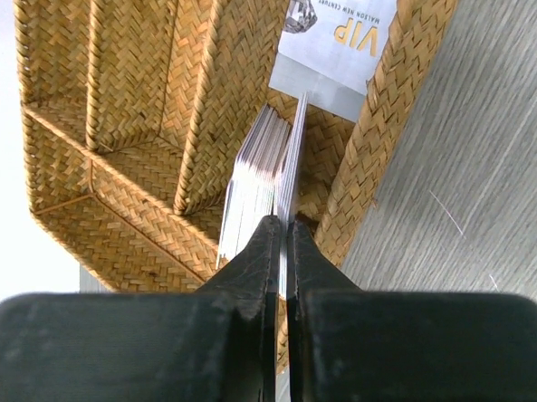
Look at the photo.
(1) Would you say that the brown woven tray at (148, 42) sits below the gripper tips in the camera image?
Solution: no
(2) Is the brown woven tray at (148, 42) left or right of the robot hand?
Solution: left
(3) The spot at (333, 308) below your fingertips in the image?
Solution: yes
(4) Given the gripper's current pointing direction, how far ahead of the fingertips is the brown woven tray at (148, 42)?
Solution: about 0.149 m
